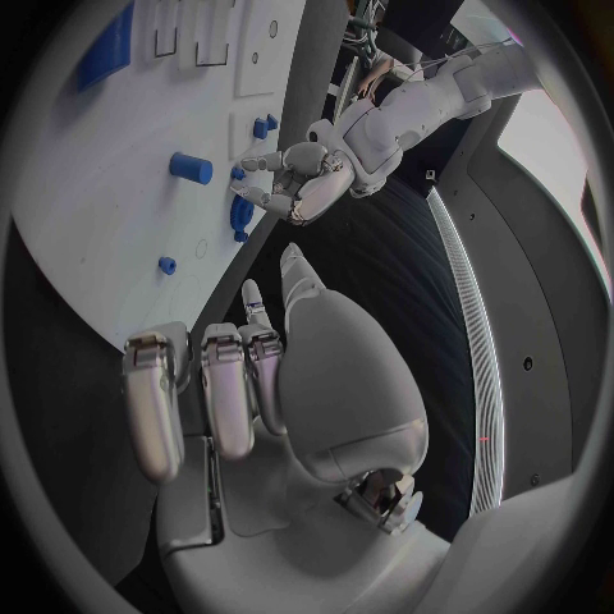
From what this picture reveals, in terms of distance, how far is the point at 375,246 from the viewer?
3.813ft

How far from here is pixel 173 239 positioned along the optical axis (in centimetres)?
14.0

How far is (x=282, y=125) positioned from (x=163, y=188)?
30.7 centimetres

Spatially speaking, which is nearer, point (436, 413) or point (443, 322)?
point (436, 413)

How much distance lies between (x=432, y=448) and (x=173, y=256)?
1158 mm

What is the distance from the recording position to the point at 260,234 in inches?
17.63

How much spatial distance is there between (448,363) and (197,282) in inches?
53.62

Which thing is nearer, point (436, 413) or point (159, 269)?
point (159, 269)

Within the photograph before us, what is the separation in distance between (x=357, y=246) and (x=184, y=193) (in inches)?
43.47

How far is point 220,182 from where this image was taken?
186 mm

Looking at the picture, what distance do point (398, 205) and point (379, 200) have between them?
1.215 ft

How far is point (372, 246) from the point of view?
3.782ft

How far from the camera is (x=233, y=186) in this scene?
213 millimetres

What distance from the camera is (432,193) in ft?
7.48

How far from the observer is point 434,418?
27.81 inches

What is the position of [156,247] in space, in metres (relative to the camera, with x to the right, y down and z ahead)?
(-0.133, -0.043, 0.120)

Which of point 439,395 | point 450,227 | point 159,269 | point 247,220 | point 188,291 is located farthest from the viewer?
point 450,227

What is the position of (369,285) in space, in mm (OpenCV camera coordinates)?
(391, -99, 966)

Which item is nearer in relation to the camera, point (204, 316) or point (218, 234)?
point (218, 234)

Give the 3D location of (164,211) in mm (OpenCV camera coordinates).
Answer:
(-123, -68, 115)

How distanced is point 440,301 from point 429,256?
0.47 m

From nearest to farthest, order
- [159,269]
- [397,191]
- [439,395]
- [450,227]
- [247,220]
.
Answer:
[159,269]
[247,220]
[439,395]
[450,227]
[397,191]

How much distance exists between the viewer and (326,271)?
912mm
